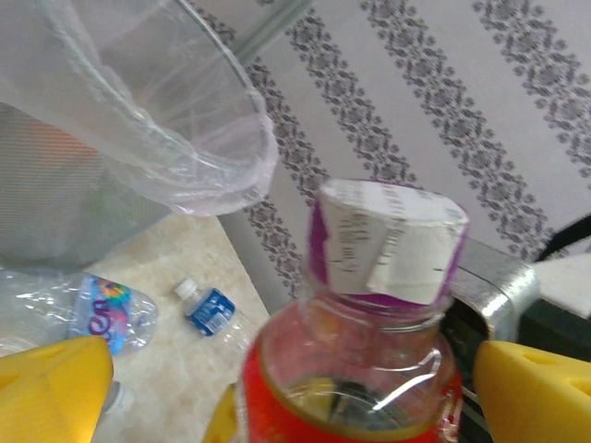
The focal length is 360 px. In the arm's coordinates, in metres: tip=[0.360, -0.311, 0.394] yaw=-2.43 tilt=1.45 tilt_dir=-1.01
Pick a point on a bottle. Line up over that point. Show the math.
Bottle: pixel (349, 365)
Where the gripper would land: below the picture
Error right in the picture ≈ -0.001 m
Error up in the picture ≈ -0.009 m (measured in the arm's xy plane; from this camera angle, the point appears above the landing spot)
Picture right, in the arm's axes = (cos(yaw), sin(yaw)) = (cos(-2.43), sin(-2.43)) = (-0.757, -0.653)
Picture up, in the arm's axes = (-sin(yaw), cos(yaw)) = (0.653, -0.757)
Move = error right * picture right + error up * picture up = -0.001 * (-0.757, -0.653) + (-0.009) * (0.653, -0.757) = (-0.005, 0.007) m
Target = tip + move = (0.360, -0.311) + (-0.005, 0.007) = (0.355, -0.304) m
Length of the move = sqrt((-0.005)^2 + 0.007^2) = 0.009 m
Lined up already (within 0.02 m)? 0.009 < 0.02, so yes
